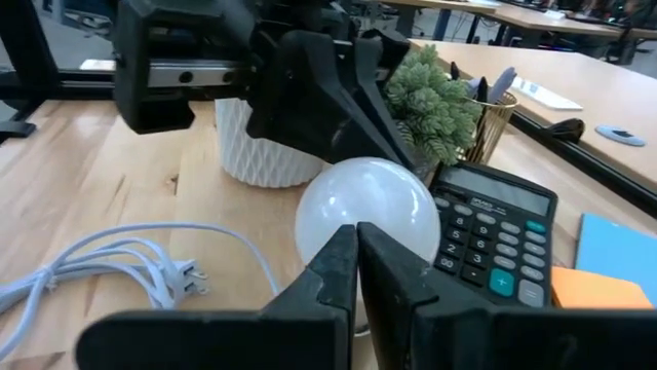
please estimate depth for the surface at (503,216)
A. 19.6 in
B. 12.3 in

B

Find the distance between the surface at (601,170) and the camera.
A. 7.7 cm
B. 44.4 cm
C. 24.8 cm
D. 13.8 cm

B

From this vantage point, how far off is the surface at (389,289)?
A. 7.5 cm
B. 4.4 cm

A

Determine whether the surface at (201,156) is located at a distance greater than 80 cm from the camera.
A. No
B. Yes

A

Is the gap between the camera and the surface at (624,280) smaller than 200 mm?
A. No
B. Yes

A

